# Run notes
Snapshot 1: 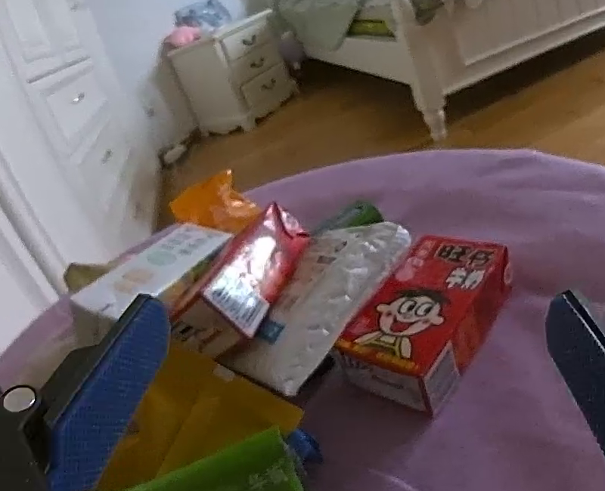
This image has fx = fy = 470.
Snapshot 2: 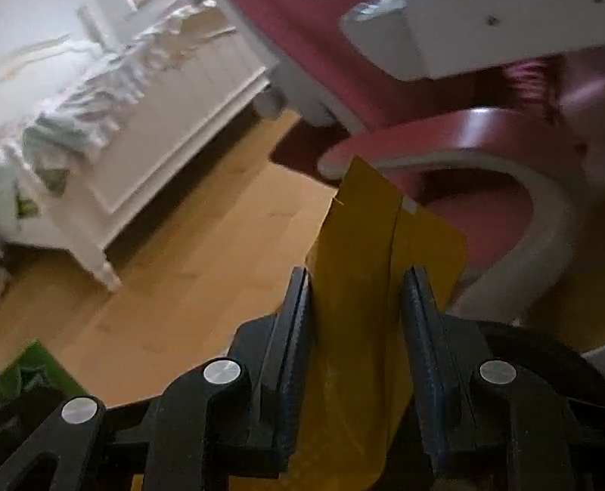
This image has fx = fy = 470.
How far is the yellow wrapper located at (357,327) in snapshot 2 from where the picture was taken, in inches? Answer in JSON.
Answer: {"estimate_in": 4.8}
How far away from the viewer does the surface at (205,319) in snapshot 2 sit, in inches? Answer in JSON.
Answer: {"estimate_in": 53.2}
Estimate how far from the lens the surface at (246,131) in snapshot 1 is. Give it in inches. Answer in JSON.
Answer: {"estimate_in": 104.1}
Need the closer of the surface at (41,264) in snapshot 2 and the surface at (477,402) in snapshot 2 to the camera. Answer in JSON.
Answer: {"estimate": "surface at (477,402) in snapshot 2"}
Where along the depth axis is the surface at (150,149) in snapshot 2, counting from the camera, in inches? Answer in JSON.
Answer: {"estimate_in": 75.7}
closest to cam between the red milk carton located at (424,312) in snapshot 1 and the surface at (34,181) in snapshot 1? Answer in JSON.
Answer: {"estimate": "red milk carton located at (424,312) in snapshot 1"}
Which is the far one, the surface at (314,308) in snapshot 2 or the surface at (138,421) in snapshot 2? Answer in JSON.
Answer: {"estimate": "surface at (314,308) in snapshot 2"}
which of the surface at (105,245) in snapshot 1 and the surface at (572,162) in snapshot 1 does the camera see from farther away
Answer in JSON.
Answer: {"estimate": "surface at (105,245) in snapshot 1"}
